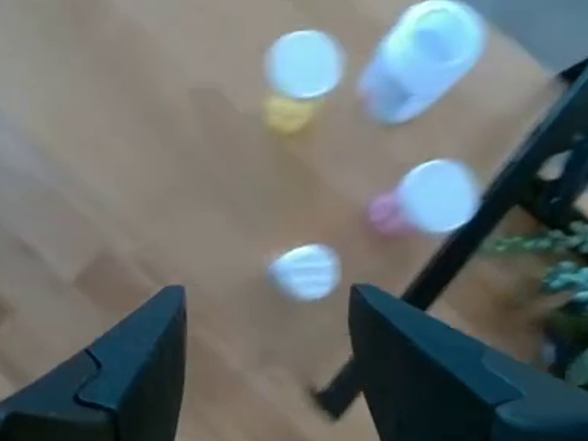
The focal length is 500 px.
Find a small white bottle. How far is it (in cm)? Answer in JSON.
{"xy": [429, 50], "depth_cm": 18.8}
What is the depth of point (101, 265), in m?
0.388
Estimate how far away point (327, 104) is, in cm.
24.8
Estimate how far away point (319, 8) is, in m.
0.253
